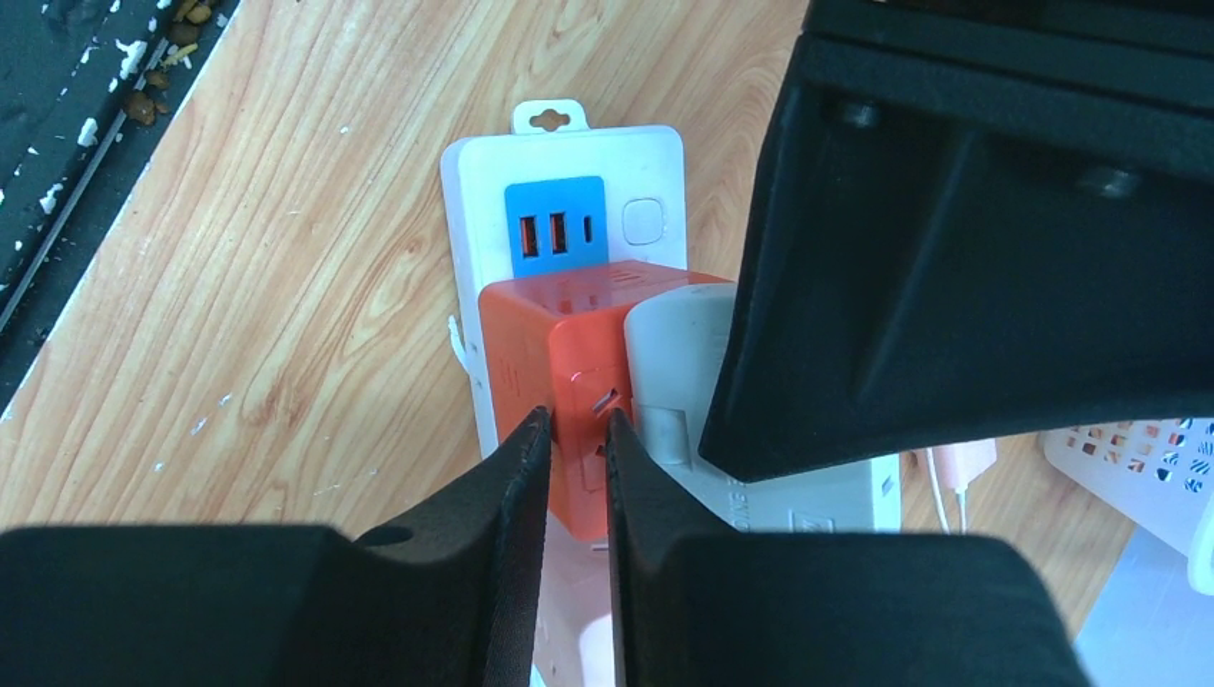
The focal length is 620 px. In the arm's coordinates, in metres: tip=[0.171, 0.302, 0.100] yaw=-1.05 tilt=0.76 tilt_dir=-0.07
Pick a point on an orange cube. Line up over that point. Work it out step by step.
Orange cube: at (551, 344)
Spot straight below the gripper: (576, 420)
Offset right in the image: about -0.006 m
Offset up in the image: about 0.020 m
Image right, in the arm's axes = (cos(yaw), sin(yaw)) = (cos(-1.05), sin(-1.05)) = (0.498, -0.867)
Image up, in the arm's axes = (-sin(yaw), cos(yaw)) = (0.867, 0.498)
Move = offset right * image right + offset up * image up = -0.006 * (0.498, -0.867) + 0.020 * (0.867, 0.498) = (0.014, 0.015) m
New position = tip + move = (0.171, 0.302) + (0.014, 0.015) = (0.185, 0.317) m
Length of the move = sqrt(0.014^2 + 0.015^2) = 0.021 m
Lined up before the move (within 0.02 m)? 0.021 >= 0.02, so no
